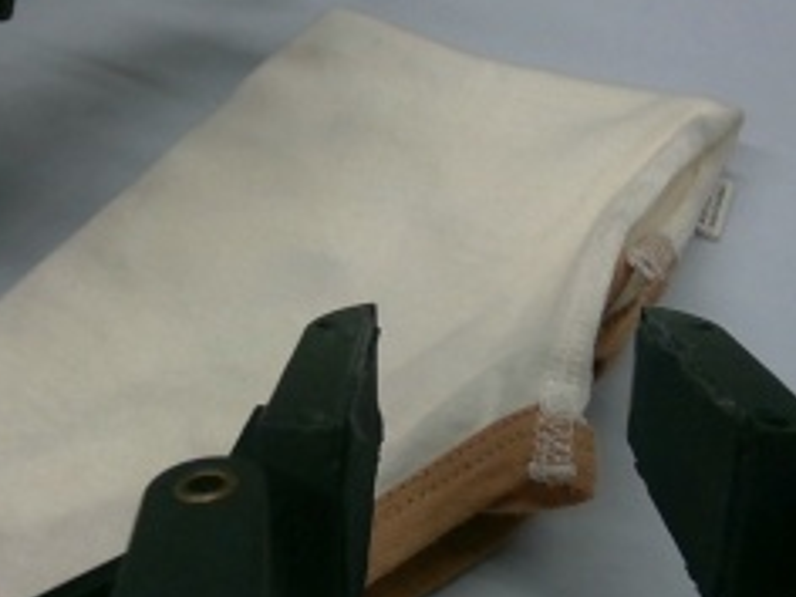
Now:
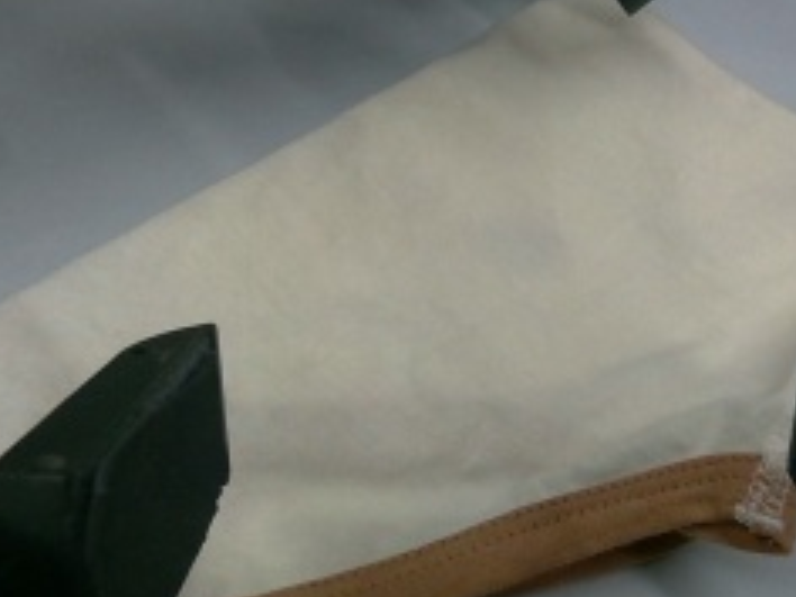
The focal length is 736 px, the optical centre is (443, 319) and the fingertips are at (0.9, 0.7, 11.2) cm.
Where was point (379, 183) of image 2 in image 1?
[144, 266]
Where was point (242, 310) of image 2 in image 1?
[11, 434]
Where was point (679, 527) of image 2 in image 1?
[483, 508]
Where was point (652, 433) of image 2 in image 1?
[433, 420]
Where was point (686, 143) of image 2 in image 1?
[444, 133]
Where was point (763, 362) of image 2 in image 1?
[543, 312]
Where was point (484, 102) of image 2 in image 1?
[236, 160]
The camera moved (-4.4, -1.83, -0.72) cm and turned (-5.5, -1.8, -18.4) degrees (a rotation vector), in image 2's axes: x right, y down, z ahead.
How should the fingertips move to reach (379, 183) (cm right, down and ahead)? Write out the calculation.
Same point in image 1: (144, 266)
Lens distortion: small
With the camera's turn undone = (144, 266) rotated by (5.5, 1.8, 18.4) degrees = (209, 107)
Shift in x = 209 − 379 = -170 px
Pixels from centre = 209 − 443 = -234 px
Depth = (focal length × move right − pixels from centre × move ahead) ÷ shift = (736 × (-4.4) − (-234) × (-0.72)) ÷ (-170) = (-3238.4 − 168.48) ÷ (-170) = -3406.88 ÷ (-170) = 20.0 cm
Right of the camera = (x − centre x) × depth ÷ focal length = (379 − 443) × 20.0 ÷ 736 = -1.7 cm
Down from the camera = (y − centre y) × depth ÷ focal length = (183 − 319) × 20.0 ÷ 736 = -3.7 cm
Offset = (right, down, depth) − fingertips = (-1.7, -3.7, 20.0) − (0.9, 0.7, 11.2) = (-2.6, -4.4, 8.8) cm
Between the fingers? no
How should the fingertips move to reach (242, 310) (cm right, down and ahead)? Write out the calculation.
Same point in image 1: (11, 434)
Lens distortion: small
With the camera's turn undone = (11, 434) rotated by (5.5, 1.8, 18.4) degrees = (39, 227)
Shift in x = 39 − 242 = -203 px
Pixels from centre = 39 − 443 = -404 px
Depth = (focal length × move right − pixels from centre × move ahead) ÷ shift = (736 × (-4.4) − (-404) × (-0.72)) ÷ (-203) = (-3238.4 − 290.88) ÷ (-203) = -3529.28 ÷ (-203) = 17.4 cm
Right of the camera = (x − centre x) × depth ÷ focal length = (242 − 443) × 17.4 ÷ 736 = -4.8 cm
Down from the camera = (y − centre y) × depth ÷ focal length = (310 − 319) × 17.4 ÷ 736 = -0.2 cm
Offset = (right, down, depth) − fingertips = (-4.8, -0.2, 17.4) − (0.9, 0.7, 11.2) = (-5.7, -0.9, 6.2) cm
Between the fingers? no
